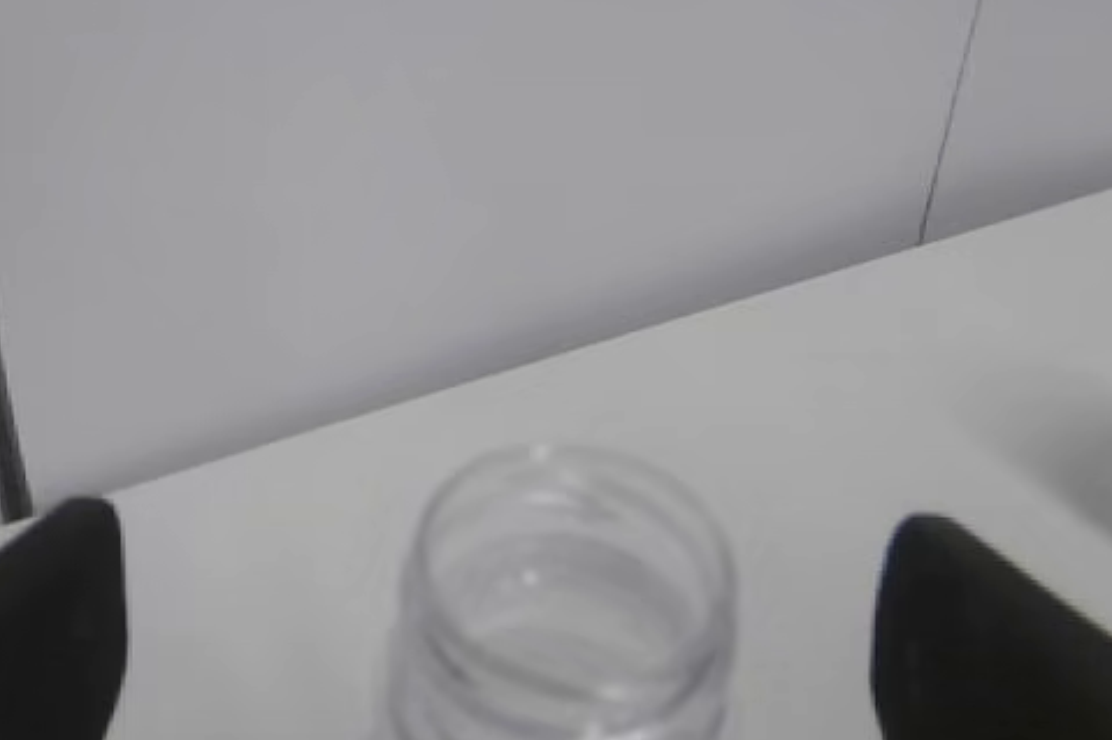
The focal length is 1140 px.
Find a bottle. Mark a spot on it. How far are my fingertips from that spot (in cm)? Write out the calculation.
Where the fingertips would meet: pixel (513, 557), depth ≈ 12.0 cm
Bottle: pixel (562, 643), depth ≈ 30.5 cm
Ahead = object depth - fingertip depth = 30.5 - 12.0 = 18.5 cm
Right of the fingertips ≈ 1.6 cm
Down from the fingertips ≈ 7.1 cm
Total distance = sqrt(ahead^2 + right^2 + down^2) = sqrt(18.5^2 + 1.6^2 + 7.1^2) = 19.9 cm
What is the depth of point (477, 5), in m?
0.351
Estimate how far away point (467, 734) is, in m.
0.279
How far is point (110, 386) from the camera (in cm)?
34.4
